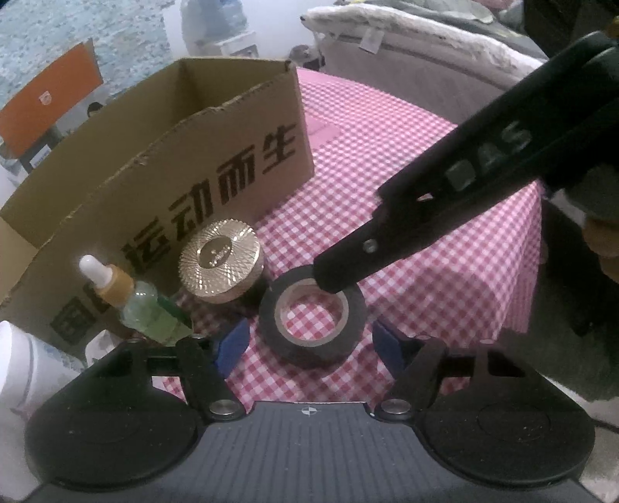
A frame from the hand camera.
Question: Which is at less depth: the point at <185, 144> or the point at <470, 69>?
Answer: The point at <185, 144>.

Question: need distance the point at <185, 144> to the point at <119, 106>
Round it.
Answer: 21 cm.

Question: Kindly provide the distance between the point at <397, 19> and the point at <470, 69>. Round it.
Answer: 19 cm.

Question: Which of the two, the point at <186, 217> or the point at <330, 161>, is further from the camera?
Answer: The point at <330, 161>.

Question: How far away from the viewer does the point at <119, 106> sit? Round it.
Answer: 25 cm.

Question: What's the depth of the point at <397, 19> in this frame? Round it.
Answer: 43 cm.

